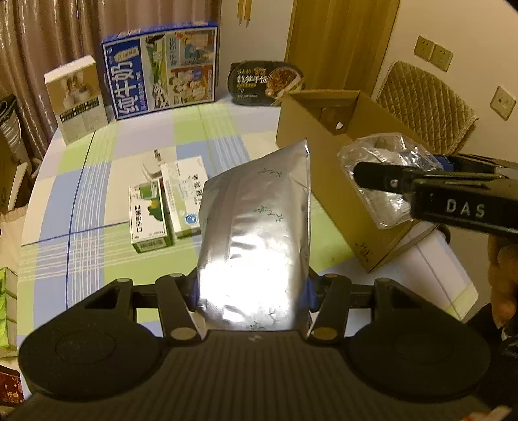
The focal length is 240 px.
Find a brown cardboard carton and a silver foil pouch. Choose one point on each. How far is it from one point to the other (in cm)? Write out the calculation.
Brown cardboard carton: at (333, 190), depth ~ 37.0 cm
Silver foil pouch: at (254, 211), depth ~ 12.3 cm
Gap in the image plane ~ 12.8 cm
Depth gap = 37.0 - 12.3 = 24.7 cm
Distance = sqrt(gap in the image plane**2 + depth gap**2) = sqrt(12.8**2 + 24.7**2) = 27.8 cm
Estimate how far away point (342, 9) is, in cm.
58.7
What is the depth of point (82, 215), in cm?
35.0
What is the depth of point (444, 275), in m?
0.33
